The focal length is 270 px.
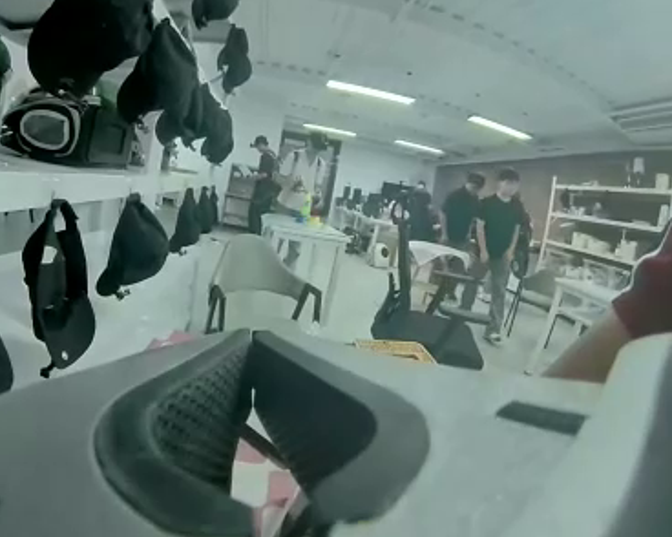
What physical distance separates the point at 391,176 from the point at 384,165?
216 mm

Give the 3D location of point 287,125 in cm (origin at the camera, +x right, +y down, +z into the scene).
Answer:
(-68.5, -229.0, 401.2)

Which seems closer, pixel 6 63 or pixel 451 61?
pixel 6 63

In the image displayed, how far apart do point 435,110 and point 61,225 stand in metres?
4.753

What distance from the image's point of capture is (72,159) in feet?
1.334

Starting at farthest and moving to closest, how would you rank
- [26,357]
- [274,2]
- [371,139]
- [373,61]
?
[371,139] > [373,61] > [274,2] > [26,357]

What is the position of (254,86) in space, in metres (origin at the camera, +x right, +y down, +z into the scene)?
(-1.127, -2.807, 3.543)

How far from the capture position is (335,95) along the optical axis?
147.42 inches

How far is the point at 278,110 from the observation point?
12.461ft

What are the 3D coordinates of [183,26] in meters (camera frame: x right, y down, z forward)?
(-0.472, -0.821, 0.604)

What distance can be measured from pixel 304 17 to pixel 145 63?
2747 millimetres

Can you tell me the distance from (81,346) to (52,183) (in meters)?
0.288

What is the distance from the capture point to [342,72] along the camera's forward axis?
10.971ft

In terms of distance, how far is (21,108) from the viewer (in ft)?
0.976

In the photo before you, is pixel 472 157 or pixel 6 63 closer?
pixel 6 63

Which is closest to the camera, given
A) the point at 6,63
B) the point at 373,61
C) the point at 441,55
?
the point at 6,63

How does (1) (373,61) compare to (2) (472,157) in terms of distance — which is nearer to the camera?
(1) (373,61)

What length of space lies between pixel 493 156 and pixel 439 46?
2829 millimetres

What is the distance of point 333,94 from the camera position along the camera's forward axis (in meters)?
3.715

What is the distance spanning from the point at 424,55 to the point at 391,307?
9.497 ft

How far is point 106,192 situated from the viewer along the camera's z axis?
384 millimetres

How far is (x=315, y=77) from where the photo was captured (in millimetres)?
3466

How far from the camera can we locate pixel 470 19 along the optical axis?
191.7 centimetres
